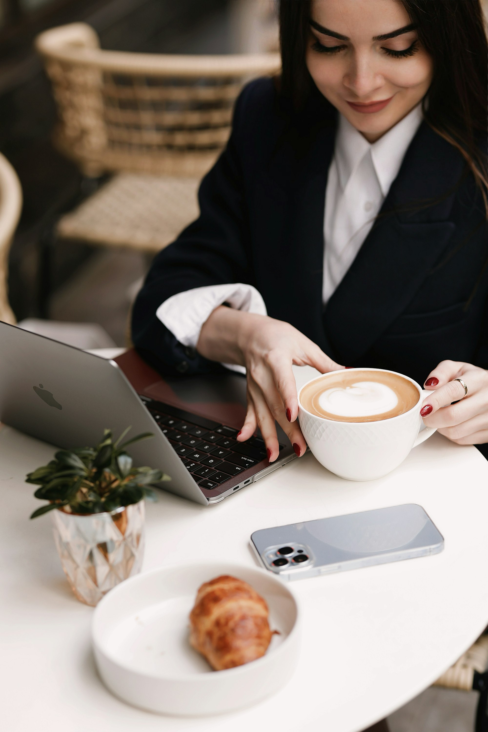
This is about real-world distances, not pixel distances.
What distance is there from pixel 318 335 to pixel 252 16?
15.8ft

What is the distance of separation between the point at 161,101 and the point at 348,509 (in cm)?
190

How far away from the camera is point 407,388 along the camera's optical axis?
2.66 ft

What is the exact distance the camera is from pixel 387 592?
656 mm

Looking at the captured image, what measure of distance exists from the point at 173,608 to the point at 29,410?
0.34m

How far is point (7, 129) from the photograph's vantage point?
290cm

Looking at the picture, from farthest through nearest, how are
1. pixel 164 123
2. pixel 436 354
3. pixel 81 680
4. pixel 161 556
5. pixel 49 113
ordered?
pixel 49 113, pixel 164 123, pixel 436 354, pixel 161 556, pixel 81 680

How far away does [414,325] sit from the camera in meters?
1.20

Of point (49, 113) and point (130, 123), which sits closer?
point (130, 123)

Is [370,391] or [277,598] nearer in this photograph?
[277,598]

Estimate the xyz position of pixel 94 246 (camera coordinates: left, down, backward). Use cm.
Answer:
(73, -58, -358)

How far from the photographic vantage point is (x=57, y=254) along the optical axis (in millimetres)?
3246

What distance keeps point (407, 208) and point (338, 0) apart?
0.32 metres

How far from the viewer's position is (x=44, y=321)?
2541 millimetres

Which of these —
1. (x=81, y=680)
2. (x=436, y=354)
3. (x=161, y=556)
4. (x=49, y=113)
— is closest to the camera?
(x=81, y=680)

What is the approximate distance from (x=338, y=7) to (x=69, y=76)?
1635 mm

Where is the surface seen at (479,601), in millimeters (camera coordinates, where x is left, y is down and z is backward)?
(-206, 206, -645)

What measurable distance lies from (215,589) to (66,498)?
0.14 metres

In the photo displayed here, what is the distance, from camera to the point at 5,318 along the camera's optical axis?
5.37 feet

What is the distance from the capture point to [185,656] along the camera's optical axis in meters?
0.59

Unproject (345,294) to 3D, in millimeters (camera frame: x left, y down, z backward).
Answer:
(-163, -115, -1186)

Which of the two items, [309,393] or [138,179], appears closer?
[309,393]

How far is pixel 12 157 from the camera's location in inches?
117
